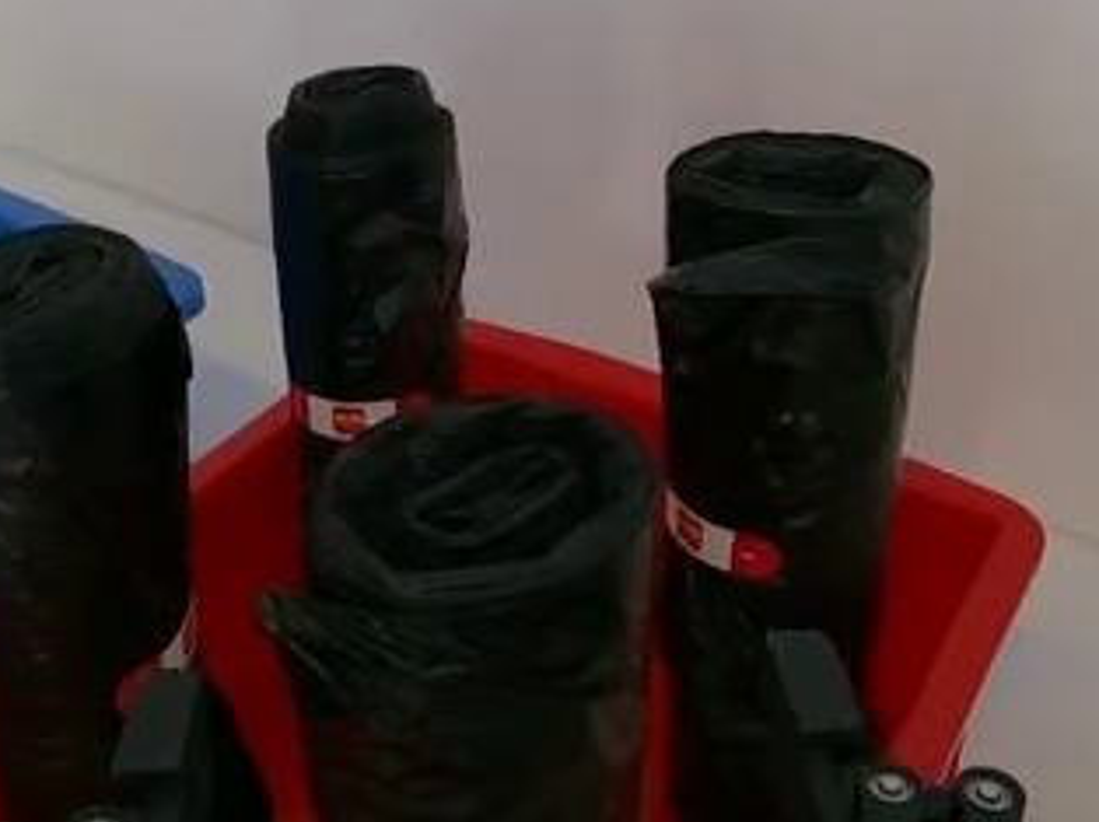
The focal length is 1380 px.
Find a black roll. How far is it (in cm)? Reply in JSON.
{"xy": [463, 638], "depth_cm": 15.6}
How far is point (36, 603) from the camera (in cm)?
22.0
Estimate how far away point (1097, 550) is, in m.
0.409
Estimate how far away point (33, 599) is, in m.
0.220
